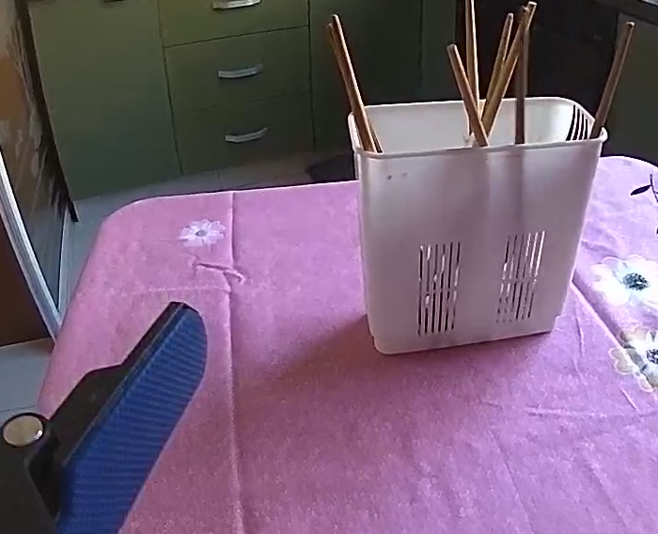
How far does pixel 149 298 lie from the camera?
45.2 cm

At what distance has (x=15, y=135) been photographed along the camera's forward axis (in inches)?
50.49

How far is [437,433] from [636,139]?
3.262 feet

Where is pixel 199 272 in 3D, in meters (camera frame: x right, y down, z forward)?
(-0.108, 0.007, 0.476)

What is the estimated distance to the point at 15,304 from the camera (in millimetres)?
1290

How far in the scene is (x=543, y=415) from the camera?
337 mm

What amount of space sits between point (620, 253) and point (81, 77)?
1.59m

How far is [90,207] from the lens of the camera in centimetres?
185.5

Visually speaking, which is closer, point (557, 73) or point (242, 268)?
point (242, 268)

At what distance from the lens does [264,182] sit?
197.8 cm

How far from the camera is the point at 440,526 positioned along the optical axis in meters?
0.29

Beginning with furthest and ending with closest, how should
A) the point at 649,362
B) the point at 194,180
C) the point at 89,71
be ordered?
1. the point at 194,180
2. the point at 89,71
3. the point at 649,362

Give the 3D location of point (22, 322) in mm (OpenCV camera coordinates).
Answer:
(-790, 176, 1337)

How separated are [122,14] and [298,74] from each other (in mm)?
603

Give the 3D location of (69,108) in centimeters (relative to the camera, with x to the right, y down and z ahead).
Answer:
(-81.5, -43.7, 160.7)

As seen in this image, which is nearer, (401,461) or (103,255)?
(401,461)

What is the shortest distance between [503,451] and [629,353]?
12.4 cm

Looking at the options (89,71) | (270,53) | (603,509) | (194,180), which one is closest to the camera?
(603,509)

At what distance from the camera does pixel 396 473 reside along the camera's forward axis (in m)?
0.32

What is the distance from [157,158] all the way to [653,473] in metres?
1.76

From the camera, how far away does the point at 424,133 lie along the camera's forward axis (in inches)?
13.52

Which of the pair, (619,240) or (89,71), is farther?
(89,71)

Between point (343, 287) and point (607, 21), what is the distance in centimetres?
95.1
